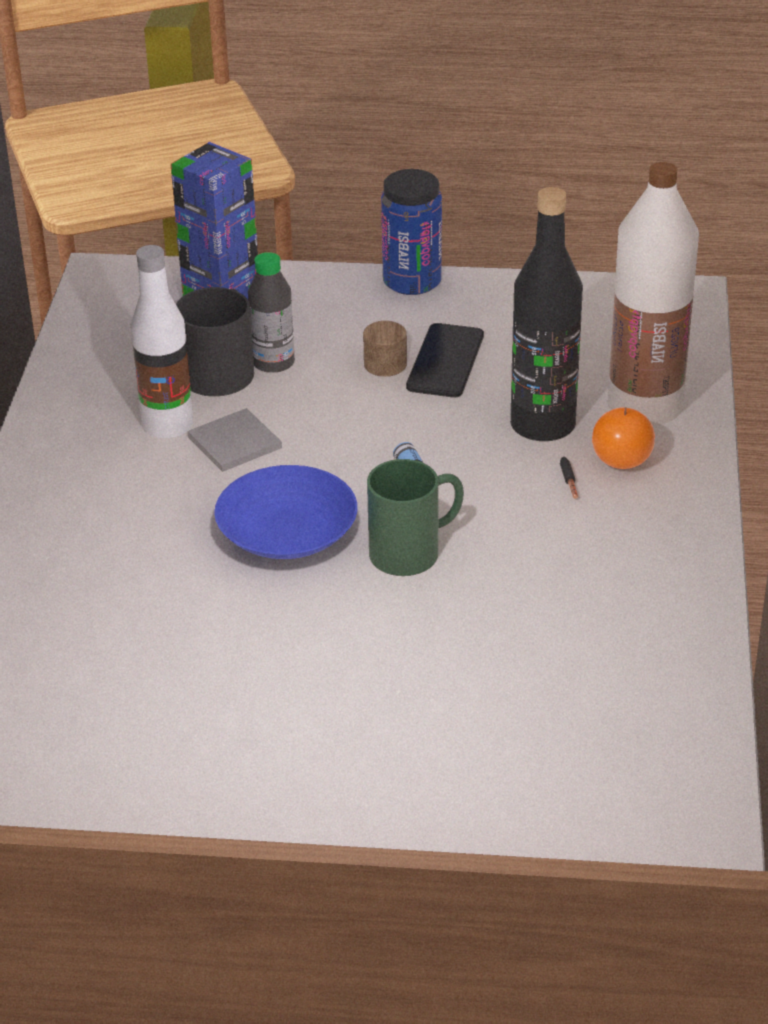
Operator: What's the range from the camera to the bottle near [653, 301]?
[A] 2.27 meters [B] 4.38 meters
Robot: A
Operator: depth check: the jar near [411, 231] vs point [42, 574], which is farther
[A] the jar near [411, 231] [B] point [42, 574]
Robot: A
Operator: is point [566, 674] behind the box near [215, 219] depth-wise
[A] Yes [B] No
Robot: B
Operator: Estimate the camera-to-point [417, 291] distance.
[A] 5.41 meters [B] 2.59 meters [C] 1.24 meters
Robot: B
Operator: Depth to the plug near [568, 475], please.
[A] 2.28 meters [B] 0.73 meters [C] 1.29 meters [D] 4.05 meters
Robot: A
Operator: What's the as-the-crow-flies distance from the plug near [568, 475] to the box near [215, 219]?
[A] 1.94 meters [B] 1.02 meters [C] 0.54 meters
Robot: C
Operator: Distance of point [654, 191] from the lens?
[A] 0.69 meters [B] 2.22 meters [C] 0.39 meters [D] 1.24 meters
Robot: B
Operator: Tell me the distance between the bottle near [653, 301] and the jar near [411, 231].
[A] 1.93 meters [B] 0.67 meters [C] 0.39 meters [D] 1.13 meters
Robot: C
